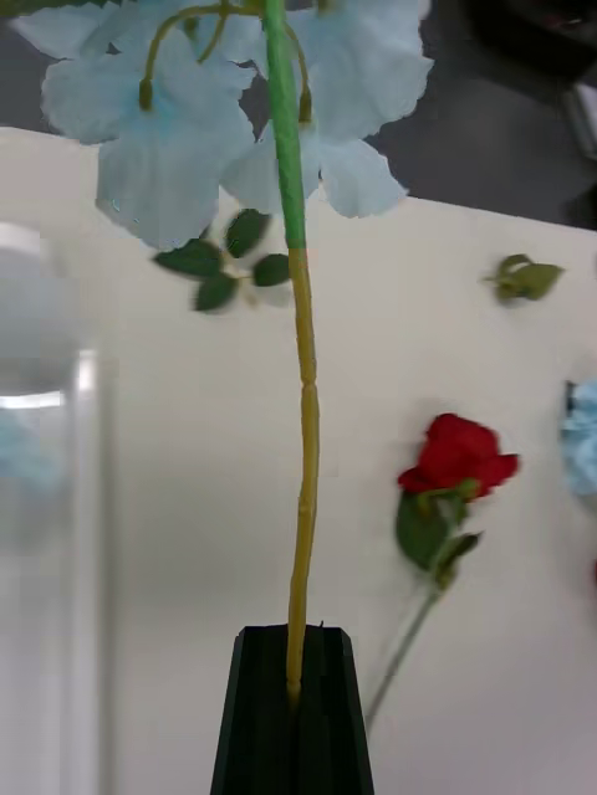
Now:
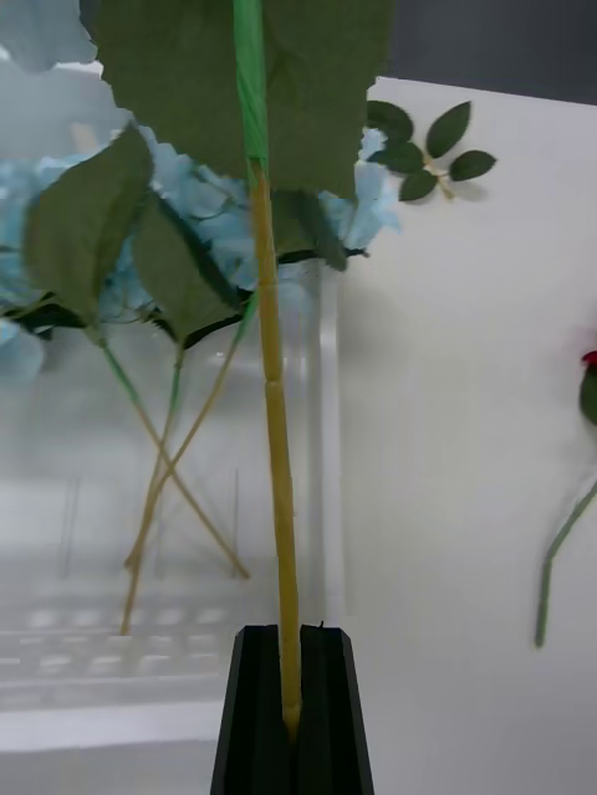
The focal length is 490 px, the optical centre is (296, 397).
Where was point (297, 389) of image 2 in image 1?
[55, 581]
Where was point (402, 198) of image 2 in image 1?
[196, 306]
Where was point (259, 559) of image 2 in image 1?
out of view
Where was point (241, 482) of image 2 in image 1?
out of view
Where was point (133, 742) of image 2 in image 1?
out of view
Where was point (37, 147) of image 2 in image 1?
out of view
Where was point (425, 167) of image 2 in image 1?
[226, 267]
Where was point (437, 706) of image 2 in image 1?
out of view
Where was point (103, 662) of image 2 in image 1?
out of view
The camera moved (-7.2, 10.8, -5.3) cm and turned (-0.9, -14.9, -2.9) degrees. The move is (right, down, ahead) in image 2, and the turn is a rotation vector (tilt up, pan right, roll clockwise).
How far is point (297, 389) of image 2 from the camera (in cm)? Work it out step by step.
Match in image 1: (55, 581)
Lens distortion: small
With the camera's turn undone = (55, 581) rotated by (0.9, 14.9, 2.9) degrees = (191, 549)
Disparity in y = 549 - 389 = 160 px
Pixels from centre = 549 - 397 = 152 px
Depth = (focal length * move down - pixels from centre * move ahead) / disparity = (490 * 10.8 - 152 * (-5.3)) / 160 = (5292 - (-805.6)) / 160 = 6097.6 / 160 = 38.1 cm
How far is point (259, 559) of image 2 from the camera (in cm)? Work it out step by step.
Match in image 1: out of view, so can't triangulate
Estimated depth ~ 33.8 cm
